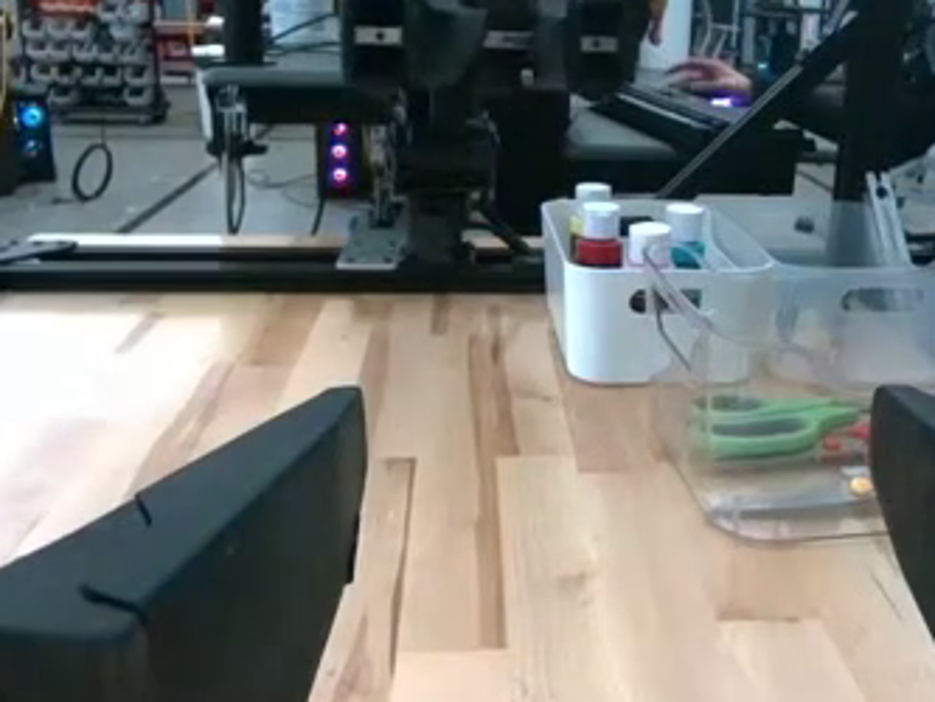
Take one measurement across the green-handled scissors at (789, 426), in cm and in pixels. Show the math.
Physical size: about 9.5 cm
Endpoints: (694, 426), (852, 426)
Size in the image = 852 - 694 = 158 px
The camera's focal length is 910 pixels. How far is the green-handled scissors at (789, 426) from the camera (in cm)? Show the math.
Distance = focal length * physical size / size in the image = 910 * 9.5 / 158 = 54.7 cm
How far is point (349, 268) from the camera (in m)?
0.78
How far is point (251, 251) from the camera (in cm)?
81.2
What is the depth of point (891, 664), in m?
0.36
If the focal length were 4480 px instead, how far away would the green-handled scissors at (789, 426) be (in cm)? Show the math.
Distance = focal length * physical size / size in the image = 4480 * 9.5 / 158 = 269.4 cm
